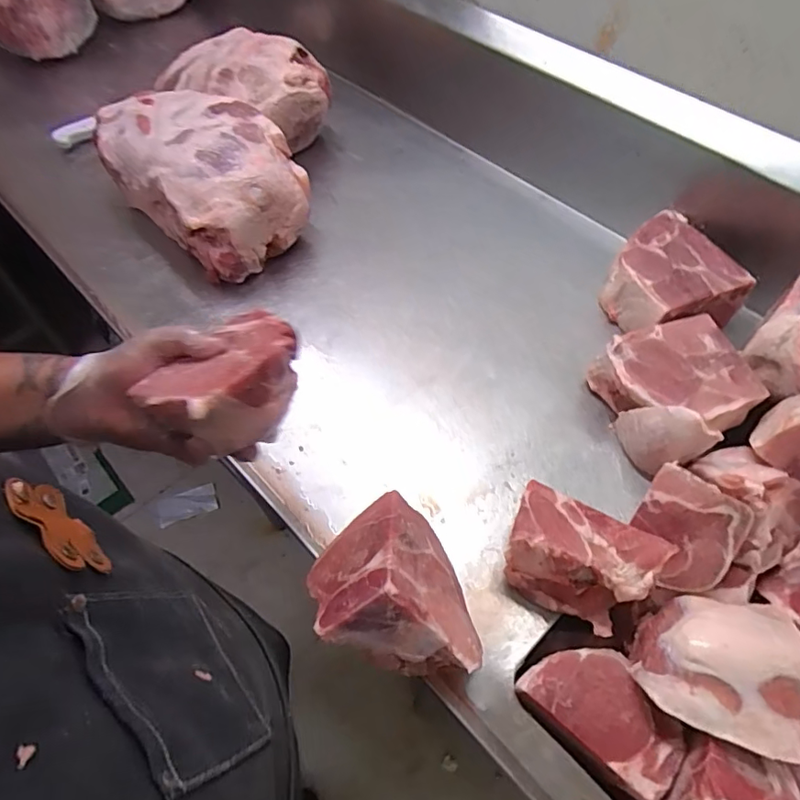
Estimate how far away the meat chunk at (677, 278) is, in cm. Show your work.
Opposite edges: (625, 242), (724, 326)
Real size ≈ 17.2 cm
Size in the image = √((724 - 625)² + (326 - 242)²) = 130 px
Focal length ≈ 540 px
Distance = focal length × real size / size in the image = 540 × 17.2 / 130 = 71.4 cm
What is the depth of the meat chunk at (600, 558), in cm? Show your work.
Opposite edges: (510, 530), (648, 594)
Real size ≈ 14.5 cm
Size in the image = √((648 - 510)² + (594 - 530)²) = 152 px
Distance = focal length × real size / size in the image = 540 × 14.5 / 152 = 51.5 cm
